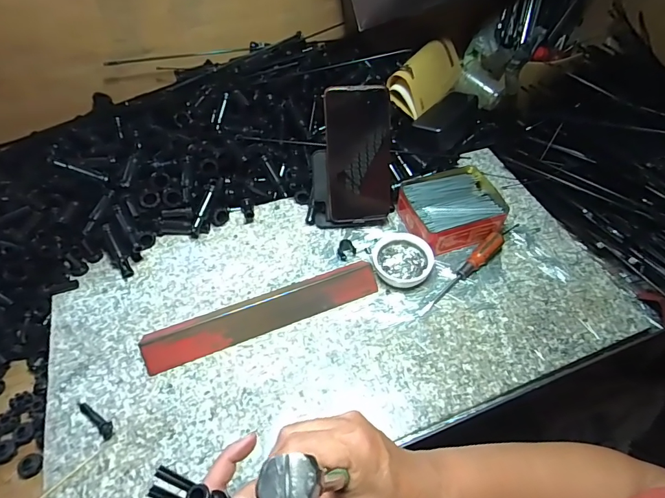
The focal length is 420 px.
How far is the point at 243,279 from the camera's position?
527 millimetres

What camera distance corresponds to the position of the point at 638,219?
541 millimetres

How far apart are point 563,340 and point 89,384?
51.2 centimetres

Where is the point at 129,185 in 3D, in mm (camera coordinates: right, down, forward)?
(-254, -81, 549)

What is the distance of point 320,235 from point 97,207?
28.1cm

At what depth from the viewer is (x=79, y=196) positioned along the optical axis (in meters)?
0.553

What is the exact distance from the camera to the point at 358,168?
101.2cm

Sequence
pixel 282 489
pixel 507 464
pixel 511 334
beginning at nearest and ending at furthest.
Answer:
pixel 282 489, pixel 507 464, pixel 511 334

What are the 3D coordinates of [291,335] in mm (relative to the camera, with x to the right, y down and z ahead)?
(-45, 97, 478)

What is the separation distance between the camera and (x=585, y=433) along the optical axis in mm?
891

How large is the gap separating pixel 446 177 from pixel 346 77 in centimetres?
22.6

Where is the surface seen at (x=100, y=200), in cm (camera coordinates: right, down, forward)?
(-29.2, -6.2, 55.3)

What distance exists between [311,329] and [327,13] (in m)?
0.516

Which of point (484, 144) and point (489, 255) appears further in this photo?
point (484, 144)

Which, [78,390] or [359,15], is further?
[359,15]

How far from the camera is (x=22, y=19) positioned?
56.9 cm

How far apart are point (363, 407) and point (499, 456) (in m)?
0.143

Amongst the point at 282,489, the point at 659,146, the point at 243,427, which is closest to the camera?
the point at 282,489

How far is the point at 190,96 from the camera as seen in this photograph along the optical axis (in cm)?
68.5

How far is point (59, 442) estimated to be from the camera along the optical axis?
417mm

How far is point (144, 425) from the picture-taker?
42.3 centimetres

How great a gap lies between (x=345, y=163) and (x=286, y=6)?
1.382 ft

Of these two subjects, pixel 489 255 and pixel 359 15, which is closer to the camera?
pixel 489 255
